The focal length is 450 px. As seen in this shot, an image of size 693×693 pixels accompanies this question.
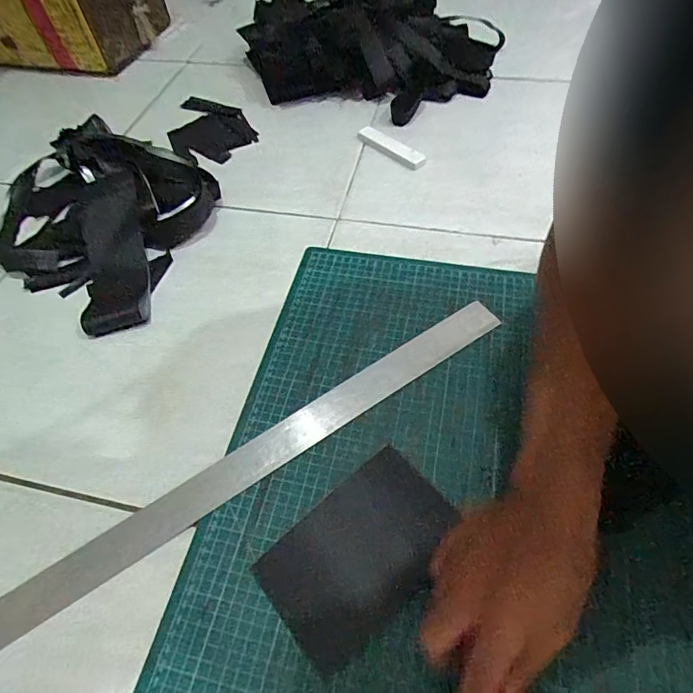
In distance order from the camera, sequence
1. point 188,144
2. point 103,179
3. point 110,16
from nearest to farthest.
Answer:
point 103,179 → point 188,144 → point 110,16

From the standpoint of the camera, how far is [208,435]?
1.442 ft

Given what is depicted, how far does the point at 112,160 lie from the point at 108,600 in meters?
0.515

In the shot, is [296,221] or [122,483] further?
[296,221]

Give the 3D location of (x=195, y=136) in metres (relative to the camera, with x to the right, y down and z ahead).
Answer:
(-0.230, -0.321, 0.693)

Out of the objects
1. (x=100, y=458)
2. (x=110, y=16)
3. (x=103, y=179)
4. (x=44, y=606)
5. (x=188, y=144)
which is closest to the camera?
(x=44, y=606)

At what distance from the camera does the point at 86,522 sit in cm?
39.6

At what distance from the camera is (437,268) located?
53.3 centimetres

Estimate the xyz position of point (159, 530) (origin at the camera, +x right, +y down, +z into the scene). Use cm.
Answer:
(-15.9, 15.7, 38.7)

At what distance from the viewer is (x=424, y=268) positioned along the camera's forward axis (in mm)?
532

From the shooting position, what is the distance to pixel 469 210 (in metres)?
0.598

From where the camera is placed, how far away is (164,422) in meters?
0.449

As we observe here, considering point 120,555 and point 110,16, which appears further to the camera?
point 110,16

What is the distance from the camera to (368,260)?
1.795 feet

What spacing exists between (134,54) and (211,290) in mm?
622

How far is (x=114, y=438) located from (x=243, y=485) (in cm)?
14.3

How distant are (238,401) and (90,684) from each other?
24.3 centimetres

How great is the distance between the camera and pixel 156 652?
1.113 ft

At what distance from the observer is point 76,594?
0.366 meters

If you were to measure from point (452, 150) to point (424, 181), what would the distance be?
8.7 cm

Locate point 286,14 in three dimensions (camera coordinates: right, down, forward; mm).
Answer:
(-98, -545, 745)

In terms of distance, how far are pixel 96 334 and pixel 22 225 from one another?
0.230 m

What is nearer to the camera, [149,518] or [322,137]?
[149,518]
